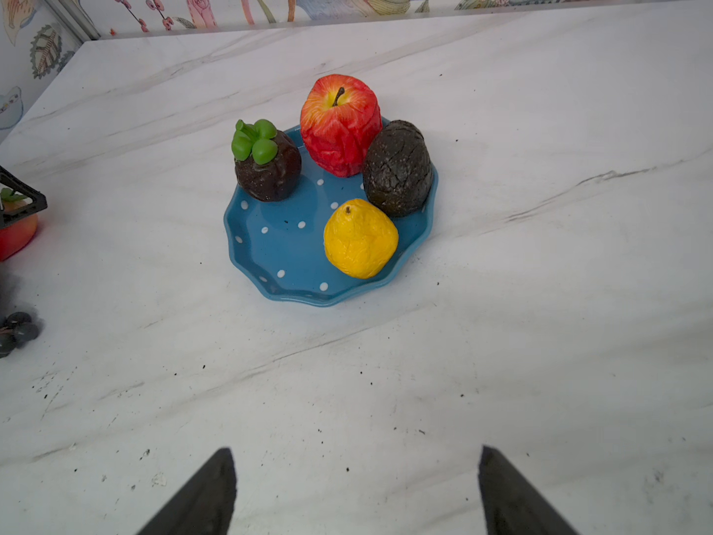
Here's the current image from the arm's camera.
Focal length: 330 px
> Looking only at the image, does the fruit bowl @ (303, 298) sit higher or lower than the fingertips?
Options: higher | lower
higher
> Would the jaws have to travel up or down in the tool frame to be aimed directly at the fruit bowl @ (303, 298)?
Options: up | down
down
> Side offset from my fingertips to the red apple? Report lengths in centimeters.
Left: 1.4 centimeters.
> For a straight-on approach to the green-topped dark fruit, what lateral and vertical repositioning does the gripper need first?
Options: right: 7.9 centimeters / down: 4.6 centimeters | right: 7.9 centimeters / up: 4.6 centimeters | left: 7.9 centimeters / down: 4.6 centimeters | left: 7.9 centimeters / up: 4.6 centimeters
left: 7.9 centimeters / up: 4.6 centimeters
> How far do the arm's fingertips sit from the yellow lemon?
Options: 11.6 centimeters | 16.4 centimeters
16.4 centimeters
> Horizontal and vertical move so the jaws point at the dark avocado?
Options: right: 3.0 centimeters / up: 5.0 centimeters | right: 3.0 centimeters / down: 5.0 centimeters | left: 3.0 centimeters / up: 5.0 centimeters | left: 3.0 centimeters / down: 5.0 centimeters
right: 3.0 centimeters / up: 5.0 centimeters
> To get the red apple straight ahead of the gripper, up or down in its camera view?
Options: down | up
up
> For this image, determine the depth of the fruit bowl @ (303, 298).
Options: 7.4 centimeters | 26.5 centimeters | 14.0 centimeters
26.5 centimeters
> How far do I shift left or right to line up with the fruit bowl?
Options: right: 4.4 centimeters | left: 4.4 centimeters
left: 4.4 centimeters
